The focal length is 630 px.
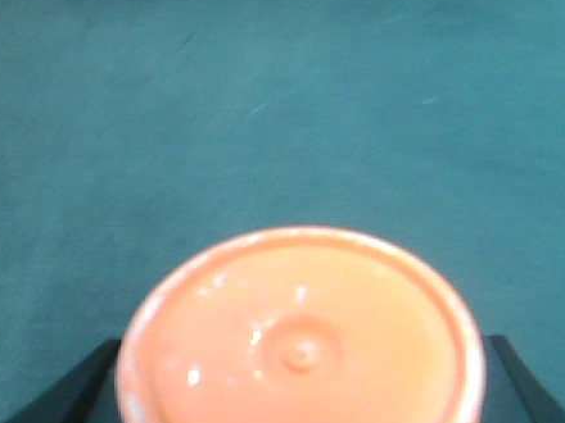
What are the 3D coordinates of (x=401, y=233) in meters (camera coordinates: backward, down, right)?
(-0.449, 0.016, 0.084)

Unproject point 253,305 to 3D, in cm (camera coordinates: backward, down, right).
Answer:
(-9.2, 1.4, -0.4)

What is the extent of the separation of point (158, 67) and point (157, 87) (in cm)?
2.7

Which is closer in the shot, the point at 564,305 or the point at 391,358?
the point at 391,358

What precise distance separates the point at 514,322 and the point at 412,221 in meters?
0.098

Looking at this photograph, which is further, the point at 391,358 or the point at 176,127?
the point at 176,127

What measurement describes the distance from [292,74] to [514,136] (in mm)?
194

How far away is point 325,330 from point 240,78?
1.604 feet

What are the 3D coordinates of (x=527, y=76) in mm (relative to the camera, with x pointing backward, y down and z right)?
(-550, -118, 213)

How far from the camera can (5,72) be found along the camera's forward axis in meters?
0.574

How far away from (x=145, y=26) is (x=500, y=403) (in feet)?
1.896

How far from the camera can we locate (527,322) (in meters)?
0.402

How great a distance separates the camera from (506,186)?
47.2 cm

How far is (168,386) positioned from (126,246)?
0.375 m

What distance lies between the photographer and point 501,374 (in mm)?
98

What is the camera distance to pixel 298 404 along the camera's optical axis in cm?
8.0

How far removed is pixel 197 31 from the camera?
601mm

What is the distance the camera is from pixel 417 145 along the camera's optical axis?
50.1cm

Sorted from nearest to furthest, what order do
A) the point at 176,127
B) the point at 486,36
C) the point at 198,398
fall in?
the point at 198,398 < the point at 176,127 < the point at 486,36

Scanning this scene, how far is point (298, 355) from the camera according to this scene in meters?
0.085

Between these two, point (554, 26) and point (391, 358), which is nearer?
point (391, 358)

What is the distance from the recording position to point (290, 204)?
0.468m

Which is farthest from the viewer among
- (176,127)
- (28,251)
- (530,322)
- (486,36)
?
(486,36)
